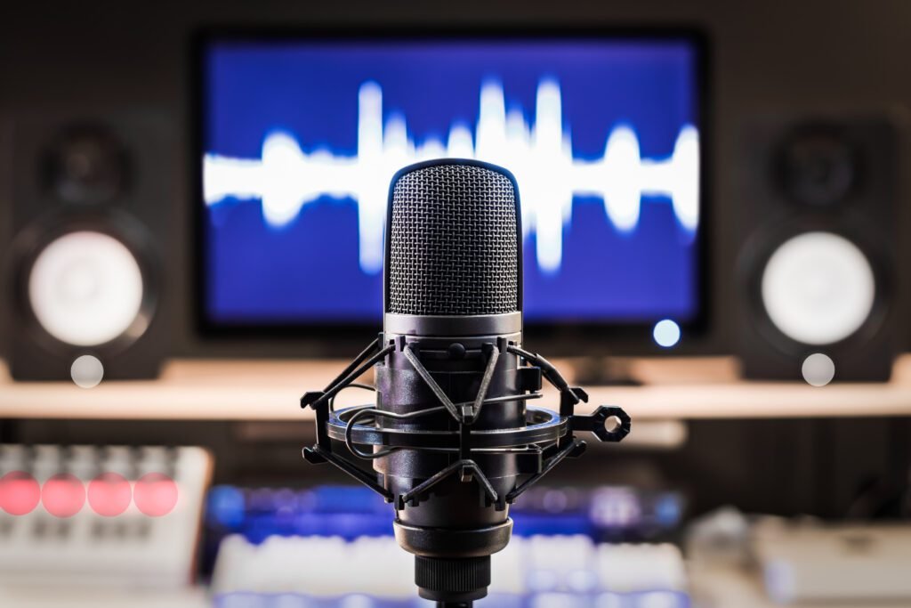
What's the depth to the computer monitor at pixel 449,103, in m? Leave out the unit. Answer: 1.76
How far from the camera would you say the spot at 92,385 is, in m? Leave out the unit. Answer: 1.66
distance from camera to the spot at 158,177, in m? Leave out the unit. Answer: 1.65
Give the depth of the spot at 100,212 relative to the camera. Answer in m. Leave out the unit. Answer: 1.67
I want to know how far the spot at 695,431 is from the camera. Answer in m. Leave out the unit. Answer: 1.92
